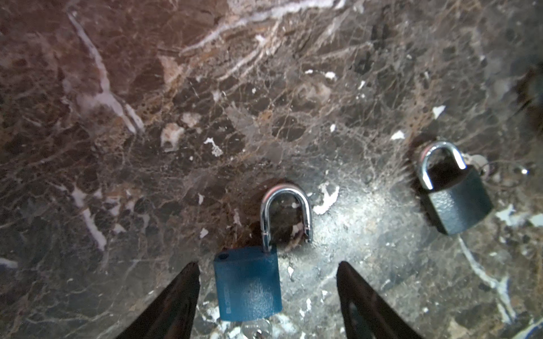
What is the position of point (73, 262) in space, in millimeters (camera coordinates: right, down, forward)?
(-120, 58, 119)

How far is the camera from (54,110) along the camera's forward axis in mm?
111

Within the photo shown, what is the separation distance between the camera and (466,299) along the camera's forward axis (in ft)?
0.419

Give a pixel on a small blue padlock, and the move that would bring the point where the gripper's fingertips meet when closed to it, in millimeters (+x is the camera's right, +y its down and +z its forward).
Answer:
[247, 284], offset (-10, 13, 13)

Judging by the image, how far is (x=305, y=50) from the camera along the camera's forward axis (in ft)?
0.366

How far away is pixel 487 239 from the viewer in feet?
0.409

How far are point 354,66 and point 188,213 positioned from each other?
13.1 cm

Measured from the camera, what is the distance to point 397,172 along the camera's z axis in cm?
11.9

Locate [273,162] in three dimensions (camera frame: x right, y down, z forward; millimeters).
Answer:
(5, -1, 117)

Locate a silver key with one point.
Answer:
(260, 330)

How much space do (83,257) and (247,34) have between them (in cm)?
16.3

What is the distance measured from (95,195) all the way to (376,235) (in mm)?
177

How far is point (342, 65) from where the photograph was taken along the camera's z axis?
113 millimetres

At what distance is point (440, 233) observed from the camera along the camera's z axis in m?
0.123

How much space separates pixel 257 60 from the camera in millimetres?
112

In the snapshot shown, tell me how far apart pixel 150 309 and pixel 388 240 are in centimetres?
13.2
